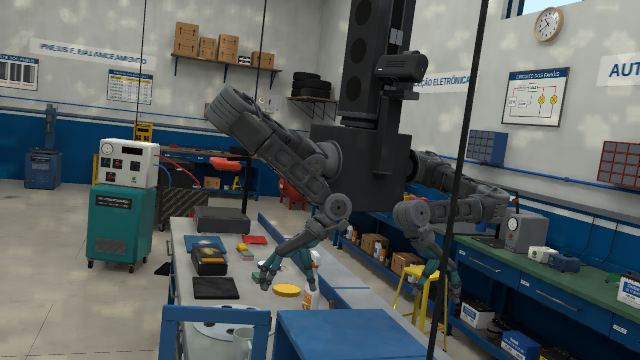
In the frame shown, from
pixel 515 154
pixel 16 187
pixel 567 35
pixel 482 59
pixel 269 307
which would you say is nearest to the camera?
pixel 269 307

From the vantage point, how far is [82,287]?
14.339ft

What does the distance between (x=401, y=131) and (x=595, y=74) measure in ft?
10.153

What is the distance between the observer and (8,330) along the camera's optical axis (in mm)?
3442

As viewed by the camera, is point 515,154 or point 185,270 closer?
point 185,270

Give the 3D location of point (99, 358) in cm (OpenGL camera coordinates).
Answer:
(-147.7, -119.6, -322.1)

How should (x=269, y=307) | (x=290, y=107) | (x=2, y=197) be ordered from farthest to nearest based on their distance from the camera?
(x=290, y=107) > (x=2, y=197) > (x=269, y=307)

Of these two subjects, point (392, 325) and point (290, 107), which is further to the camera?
point (290, 107)

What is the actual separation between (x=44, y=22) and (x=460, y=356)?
29.466 feet

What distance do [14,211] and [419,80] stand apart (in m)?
7.070

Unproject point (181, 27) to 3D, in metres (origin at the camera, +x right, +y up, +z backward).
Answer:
(-2.651, 2.919, -9.203)

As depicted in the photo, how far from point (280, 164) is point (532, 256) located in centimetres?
306.9

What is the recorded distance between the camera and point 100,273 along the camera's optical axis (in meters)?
4.771

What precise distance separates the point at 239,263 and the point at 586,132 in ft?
9.720

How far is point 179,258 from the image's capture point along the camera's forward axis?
266.1cm

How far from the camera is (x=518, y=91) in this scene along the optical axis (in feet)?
15.111

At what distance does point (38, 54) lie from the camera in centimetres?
883.8

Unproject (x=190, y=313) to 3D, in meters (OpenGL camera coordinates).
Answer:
(-0.336, -0.347, -1.248)

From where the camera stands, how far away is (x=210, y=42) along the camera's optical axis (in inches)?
370.68

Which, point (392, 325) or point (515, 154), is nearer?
point (392, 325)

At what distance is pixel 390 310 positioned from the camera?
227.2cm

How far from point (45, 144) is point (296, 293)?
8.299 metres

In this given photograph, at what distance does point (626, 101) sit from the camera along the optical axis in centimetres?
355.2
